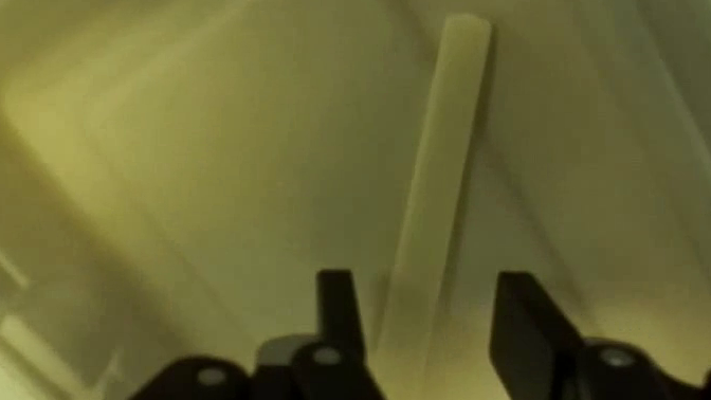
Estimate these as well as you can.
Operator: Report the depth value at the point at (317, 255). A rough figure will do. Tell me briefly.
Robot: About 19cm from the camera.
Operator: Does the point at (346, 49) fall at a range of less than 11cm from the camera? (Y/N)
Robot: N.
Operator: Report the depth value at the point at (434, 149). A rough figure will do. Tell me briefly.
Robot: Looks like 18cm.
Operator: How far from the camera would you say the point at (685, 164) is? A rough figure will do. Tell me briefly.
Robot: Somewhere near 17cm.
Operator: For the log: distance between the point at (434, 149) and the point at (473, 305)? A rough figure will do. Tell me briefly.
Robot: About 4cm apart.
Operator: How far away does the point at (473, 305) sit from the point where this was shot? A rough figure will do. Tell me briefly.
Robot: 20cm or so.
